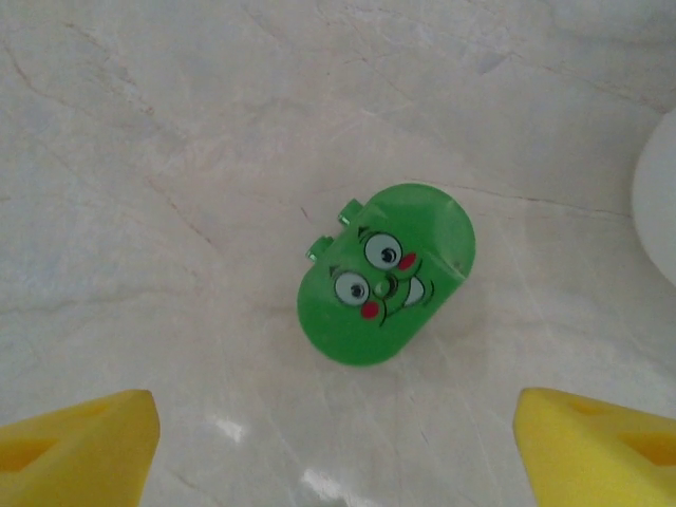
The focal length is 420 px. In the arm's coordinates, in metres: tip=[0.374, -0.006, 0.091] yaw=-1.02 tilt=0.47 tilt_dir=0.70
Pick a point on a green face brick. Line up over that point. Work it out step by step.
Green face brick: pixel (386, 275)
Going straight down, the gripper lands at: (343, 366)
Gap right in the image ≈ 0.014 m
Gap up in the image ≈ 0.029 m
Image right, in the arm's axes = (cos(yaw), sin(yaw)) = (cos(-1.02), sin(-1.02)) = (0.523, -0.852)
Image up, in the arm's axes = (-sin(yaw), cos(yaw)) = (0.852, 0.523)
Move = gap right × image right + gap up × image up = 0.014 × (0.523, -0.852) + 0.029 × (0.852, 0.523) = (0.032, 0.003) m
Goal = tip + move = (0.374, -0.006) + (0.032, 0.003) = (0.406, -0.003) m
Distance to move = √(0.032² + 0.003²) = 0.032 m
Lined up before the move (within 0.02 m)? 0.032 ≥ 0.02, so no
